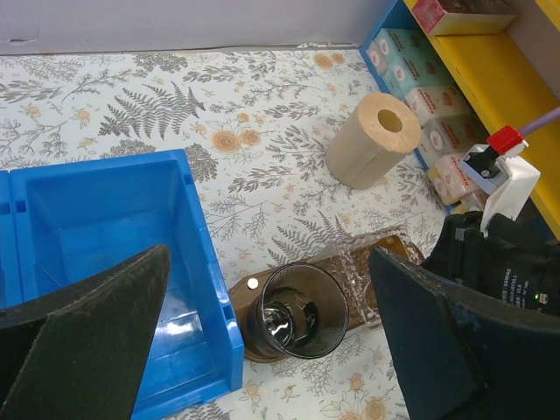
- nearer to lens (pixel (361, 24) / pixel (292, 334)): Pixel (292, 334).
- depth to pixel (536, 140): 51.2 centimetres.
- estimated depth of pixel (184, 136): 49.2 centimetres.
